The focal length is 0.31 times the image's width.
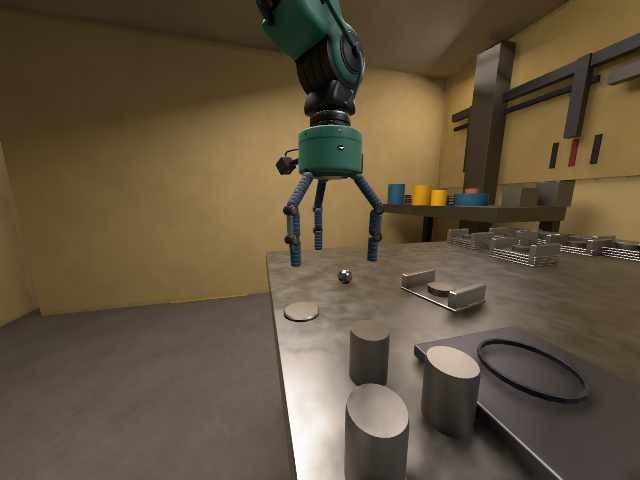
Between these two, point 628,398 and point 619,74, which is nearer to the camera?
point 628,398

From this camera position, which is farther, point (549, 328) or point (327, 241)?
point (327, 241)

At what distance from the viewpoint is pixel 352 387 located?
0.304 m

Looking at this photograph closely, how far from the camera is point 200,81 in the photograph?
218.5 centimetres

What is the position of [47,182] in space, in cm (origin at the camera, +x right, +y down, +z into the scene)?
(-244.4, -51.6, 201.7)

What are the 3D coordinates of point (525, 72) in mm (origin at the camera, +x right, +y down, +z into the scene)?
(1823, -1486, 1995)

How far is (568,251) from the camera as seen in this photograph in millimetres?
1065

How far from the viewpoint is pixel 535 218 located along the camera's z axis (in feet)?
5.060

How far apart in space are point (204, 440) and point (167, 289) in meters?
1.809

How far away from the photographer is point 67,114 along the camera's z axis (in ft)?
6.480

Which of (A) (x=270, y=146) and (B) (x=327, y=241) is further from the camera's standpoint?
(B) (x=327, y=241)

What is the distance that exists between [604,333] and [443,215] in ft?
5.124

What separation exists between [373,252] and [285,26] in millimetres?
321

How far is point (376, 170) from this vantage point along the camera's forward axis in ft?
9.229

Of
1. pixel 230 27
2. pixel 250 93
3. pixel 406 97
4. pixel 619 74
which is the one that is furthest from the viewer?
pixel 406 97

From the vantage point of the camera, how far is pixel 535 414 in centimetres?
24.4

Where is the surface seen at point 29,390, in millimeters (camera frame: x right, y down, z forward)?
(-1707, 885, 1322)

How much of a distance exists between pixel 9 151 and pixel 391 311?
3.275 meters

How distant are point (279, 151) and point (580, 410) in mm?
2622

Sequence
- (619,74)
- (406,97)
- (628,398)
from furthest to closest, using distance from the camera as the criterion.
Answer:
(406,97), (619,74), (628,398)

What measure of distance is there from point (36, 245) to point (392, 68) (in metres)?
4.046

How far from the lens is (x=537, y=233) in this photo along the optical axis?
121.1cm

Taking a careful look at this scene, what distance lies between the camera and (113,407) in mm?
1213
